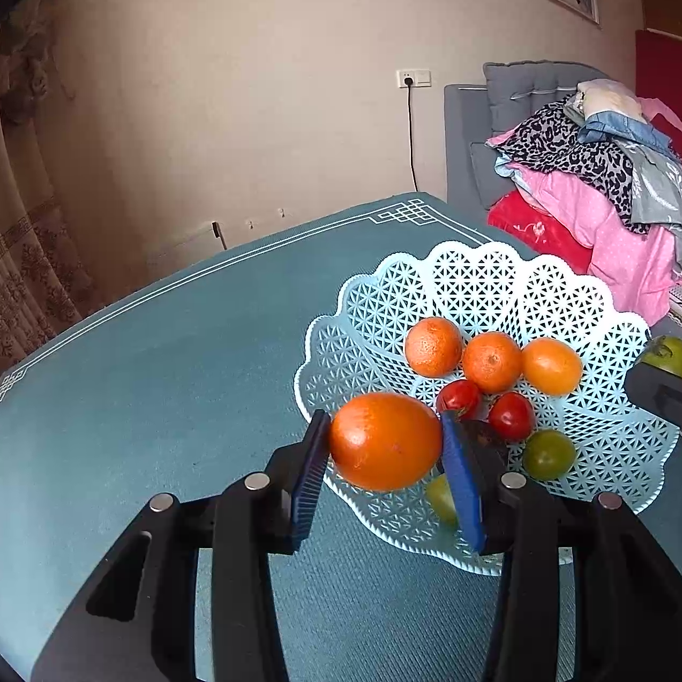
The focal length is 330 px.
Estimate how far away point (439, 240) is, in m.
0.355
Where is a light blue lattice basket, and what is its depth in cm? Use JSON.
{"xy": [486, 289], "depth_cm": 24.5}
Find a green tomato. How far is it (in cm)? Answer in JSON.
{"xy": [548, 450], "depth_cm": 14.9}
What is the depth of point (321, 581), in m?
0.136
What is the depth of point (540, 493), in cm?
7.0
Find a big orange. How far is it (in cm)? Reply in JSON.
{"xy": [384, 436], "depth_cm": 10.4}
